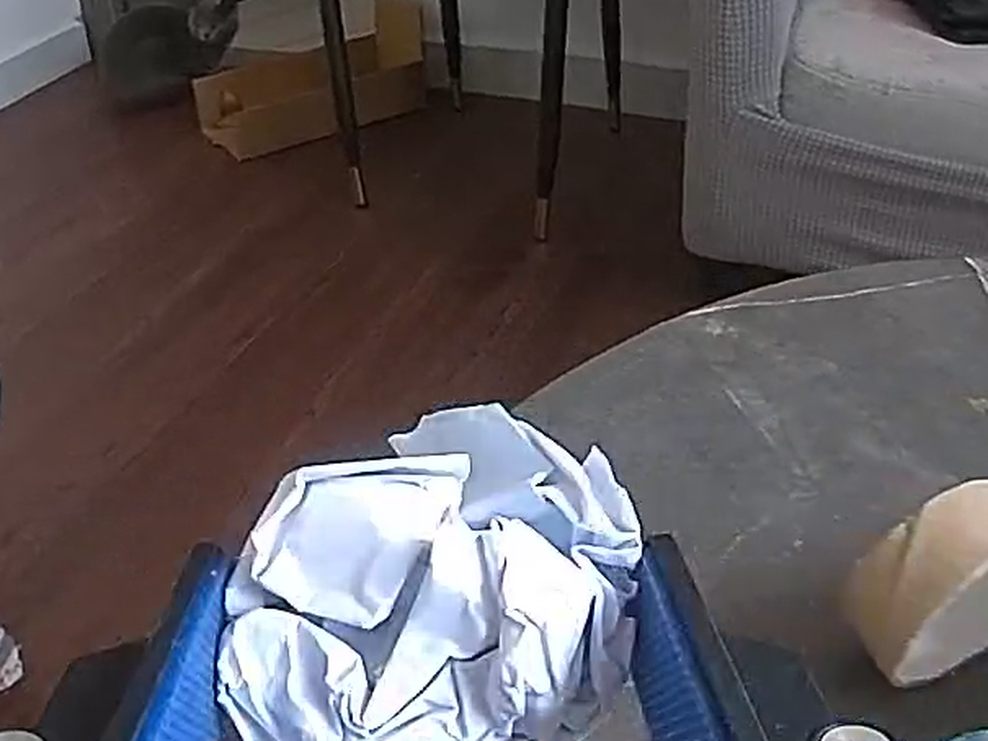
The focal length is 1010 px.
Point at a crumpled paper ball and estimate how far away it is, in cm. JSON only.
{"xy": [435, 653], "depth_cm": 10.1}
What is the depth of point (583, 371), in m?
0.307
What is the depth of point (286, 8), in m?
2.492
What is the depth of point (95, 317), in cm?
131.6
